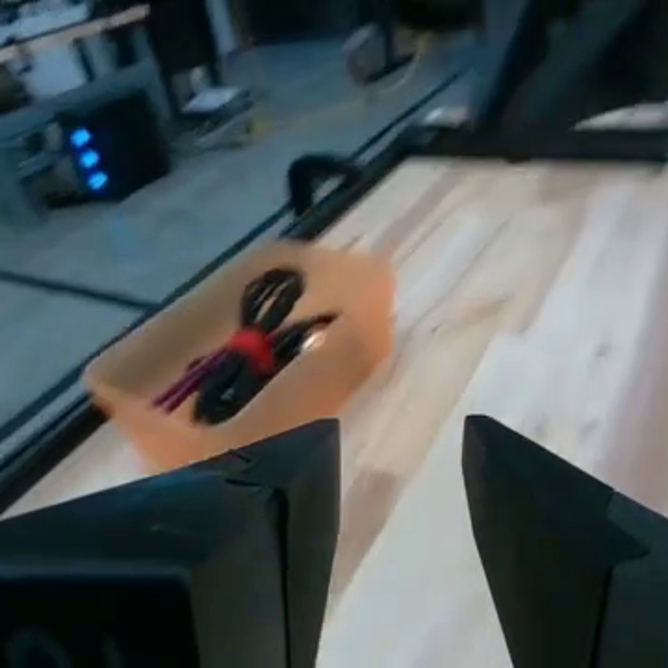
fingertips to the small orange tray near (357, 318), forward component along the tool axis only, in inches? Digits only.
10.8
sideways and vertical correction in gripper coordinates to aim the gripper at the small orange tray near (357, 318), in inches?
0.1 left / 2.5 down
